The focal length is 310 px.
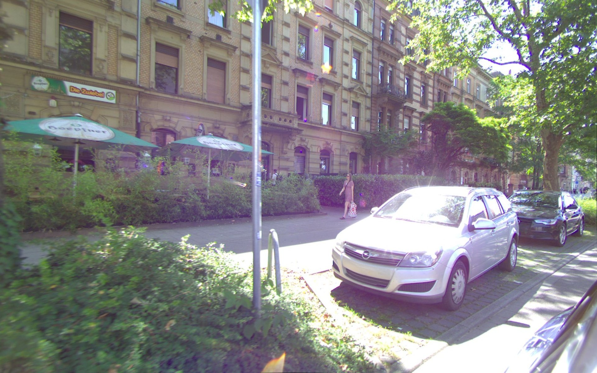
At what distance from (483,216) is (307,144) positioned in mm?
16091

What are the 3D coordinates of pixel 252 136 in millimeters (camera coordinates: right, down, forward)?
(-2379, -2503, 17349)

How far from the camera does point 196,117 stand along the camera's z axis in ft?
50.1

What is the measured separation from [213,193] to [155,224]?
183 cm

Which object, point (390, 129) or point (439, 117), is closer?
point (439, 117)

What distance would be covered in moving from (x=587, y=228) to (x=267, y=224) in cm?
1202

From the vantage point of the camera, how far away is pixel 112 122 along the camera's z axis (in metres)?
12.8

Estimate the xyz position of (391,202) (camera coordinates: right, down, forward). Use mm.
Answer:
(1679, 321, 5313)

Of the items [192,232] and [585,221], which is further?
[585,221]

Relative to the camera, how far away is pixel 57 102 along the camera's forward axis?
1157 cm

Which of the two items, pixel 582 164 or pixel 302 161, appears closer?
pixel 302 161

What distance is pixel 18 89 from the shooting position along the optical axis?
35.5ft

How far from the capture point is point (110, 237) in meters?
7.06

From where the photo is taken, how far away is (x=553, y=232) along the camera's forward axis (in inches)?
315

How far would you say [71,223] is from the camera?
7150mm

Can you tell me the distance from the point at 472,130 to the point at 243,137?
14.2 m

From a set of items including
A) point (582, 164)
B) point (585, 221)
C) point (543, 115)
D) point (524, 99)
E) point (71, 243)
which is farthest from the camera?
point (582, 164)

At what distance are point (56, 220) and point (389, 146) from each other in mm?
21628

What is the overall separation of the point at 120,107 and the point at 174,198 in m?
6.53

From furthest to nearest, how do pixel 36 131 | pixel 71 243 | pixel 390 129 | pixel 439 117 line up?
1. pixel 390 129
2. pixel 439 117
3. pixel 36 131
4. pixel 71 243

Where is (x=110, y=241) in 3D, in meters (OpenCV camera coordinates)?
(-3.94, 1.22, 6.63)

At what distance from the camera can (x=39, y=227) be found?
6.80 meters

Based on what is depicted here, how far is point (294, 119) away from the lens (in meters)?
18.0
